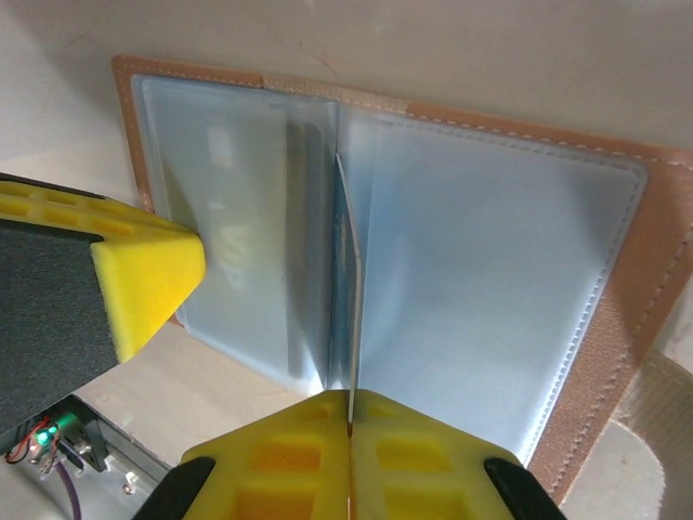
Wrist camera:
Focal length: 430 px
Question: The surface at (512,170) is how far from the camera?
Answer: 8.8cm

Question: What is the distance between the camera and the surface at (112,98)?
Answer: 15.1cm

Question: In this picture, how far from the camera is the surface at (75,419)?
Answer: 33.2cm

Question: Which one is deeper in the image, the surface at (609,81) or the surface at (354,139)?
Answer: The surface at (354,139)

Question: What's the camera's distance to the surface at (506,264)?
Answer: 9.5cm

Question: Find out if the surface at (572,281) is farther than 18cm from the camera
Answer yes or no.
Answer: No

